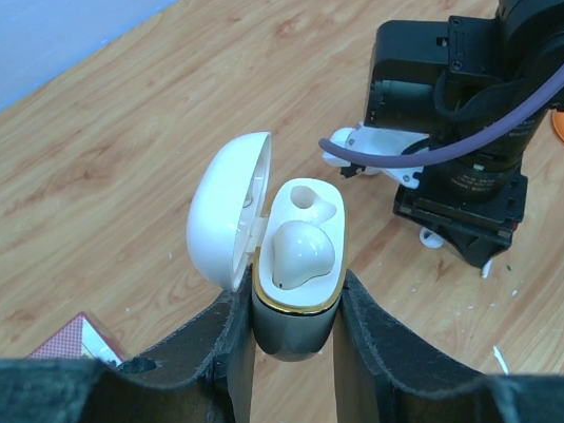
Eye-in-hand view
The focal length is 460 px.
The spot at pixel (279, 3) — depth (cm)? 63.7 cm
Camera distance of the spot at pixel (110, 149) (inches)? 20.6 in
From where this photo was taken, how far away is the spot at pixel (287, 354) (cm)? 11.5 cm
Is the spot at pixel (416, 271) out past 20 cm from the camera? Yes
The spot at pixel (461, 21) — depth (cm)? 28.2 cm
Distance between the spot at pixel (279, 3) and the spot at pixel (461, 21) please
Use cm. 40.9 cm
